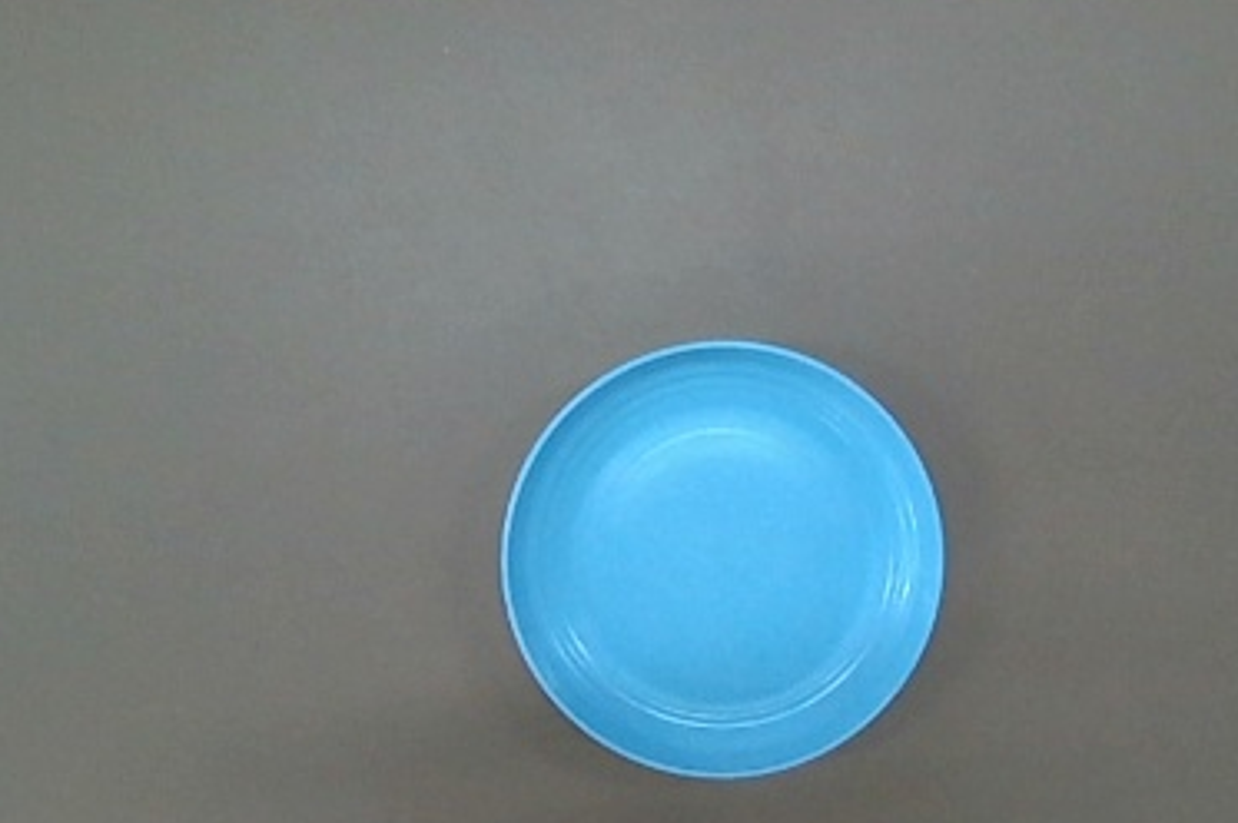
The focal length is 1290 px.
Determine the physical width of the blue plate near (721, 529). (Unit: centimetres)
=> The width of the blue plate near (721, 529) is 19.6 cm.
